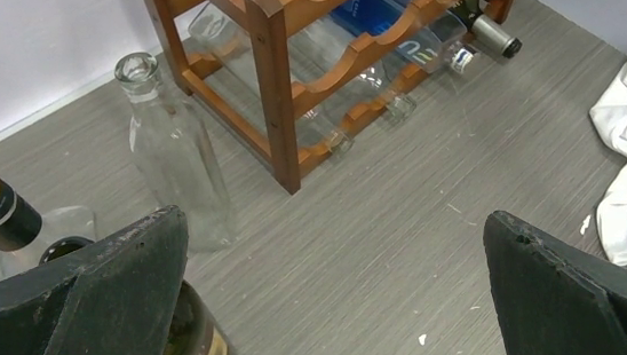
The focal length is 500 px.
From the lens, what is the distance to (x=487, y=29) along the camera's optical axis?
2.138ft

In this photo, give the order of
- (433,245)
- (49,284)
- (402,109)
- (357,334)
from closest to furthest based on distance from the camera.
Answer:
(49,284) → (357,334) → (433,245) → (402,109)

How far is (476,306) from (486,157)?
7.39 inches

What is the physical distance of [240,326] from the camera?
50.3 cm

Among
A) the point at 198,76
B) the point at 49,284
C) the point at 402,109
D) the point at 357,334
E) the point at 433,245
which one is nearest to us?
the point at 49,284

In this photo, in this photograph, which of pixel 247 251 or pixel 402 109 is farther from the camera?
pixel 402 109

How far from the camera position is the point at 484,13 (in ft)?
2.268

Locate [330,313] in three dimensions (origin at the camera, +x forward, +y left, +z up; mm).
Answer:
(507, -18, -137)

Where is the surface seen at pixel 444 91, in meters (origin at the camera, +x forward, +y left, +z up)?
(0.653, -0.177, 0.116)

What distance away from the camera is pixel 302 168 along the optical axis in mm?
568

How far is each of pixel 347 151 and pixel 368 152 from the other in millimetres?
27

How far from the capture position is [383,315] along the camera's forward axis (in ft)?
1.649

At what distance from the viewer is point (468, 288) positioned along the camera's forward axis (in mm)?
514

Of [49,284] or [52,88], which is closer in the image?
[49,284]

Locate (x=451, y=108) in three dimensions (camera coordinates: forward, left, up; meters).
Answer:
(0.637, -0.182, 0.091)

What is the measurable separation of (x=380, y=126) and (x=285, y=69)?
0.244 meters

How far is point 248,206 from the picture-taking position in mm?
572

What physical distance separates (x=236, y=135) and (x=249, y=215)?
11.3 cm

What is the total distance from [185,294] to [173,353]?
3.6 centimetres

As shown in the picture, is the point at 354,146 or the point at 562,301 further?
the point at 354,146

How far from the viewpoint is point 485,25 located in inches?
25.72

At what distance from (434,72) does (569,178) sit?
0.728 ft

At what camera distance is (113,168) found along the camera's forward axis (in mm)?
602
